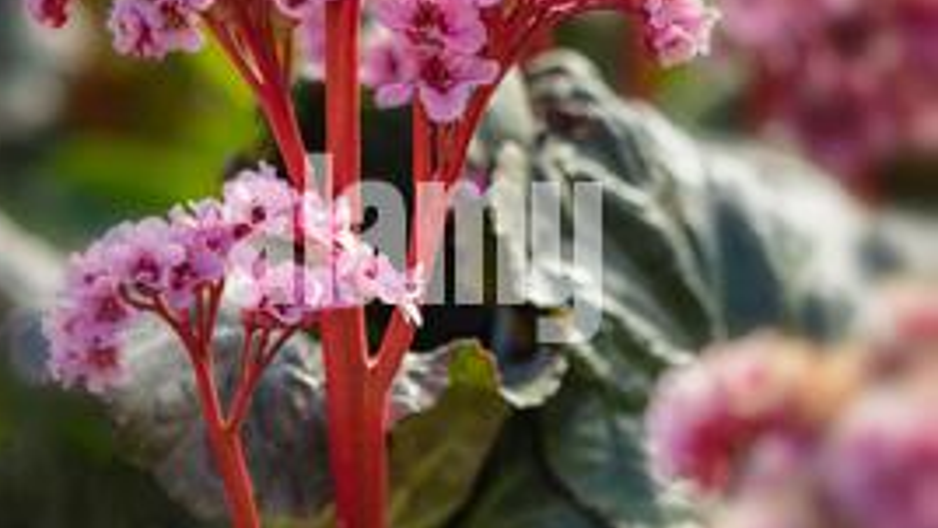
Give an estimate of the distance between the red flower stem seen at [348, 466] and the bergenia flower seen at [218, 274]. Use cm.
6.9
